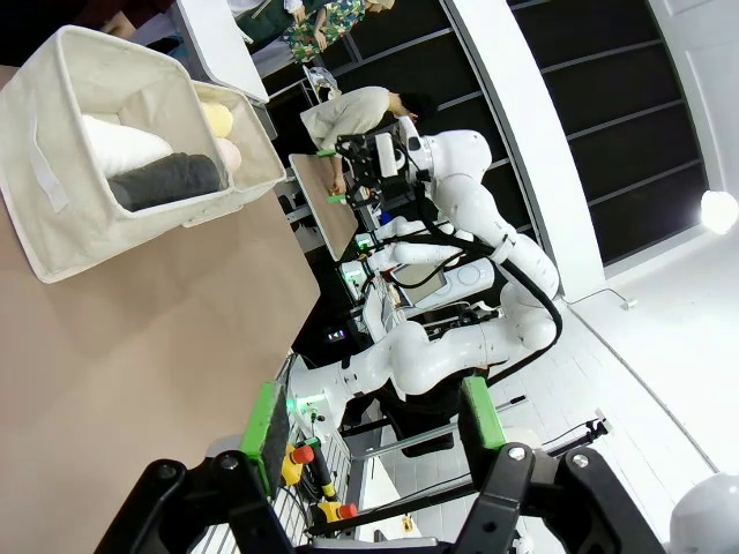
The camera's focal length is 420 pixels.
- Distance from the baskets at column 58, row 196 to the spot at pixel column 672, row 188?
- 534 centimetres
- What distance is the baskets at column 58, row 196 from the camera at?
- 30 centimetres
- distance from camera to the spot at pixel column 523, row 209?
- 426 centimetres
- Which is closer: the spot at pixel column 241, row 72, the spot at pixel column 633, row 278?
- the spot at pixel column 241, row 72
